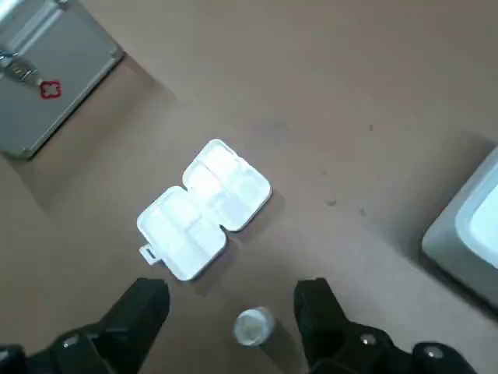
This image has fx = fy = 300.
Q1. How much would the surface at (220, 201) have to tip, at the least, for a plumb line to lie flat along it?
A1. 85°

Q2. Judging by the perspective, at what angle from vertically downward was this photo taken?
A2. 24°

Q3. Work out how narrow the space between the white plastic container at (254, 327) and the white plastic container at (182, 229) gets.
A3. 7.3 cm

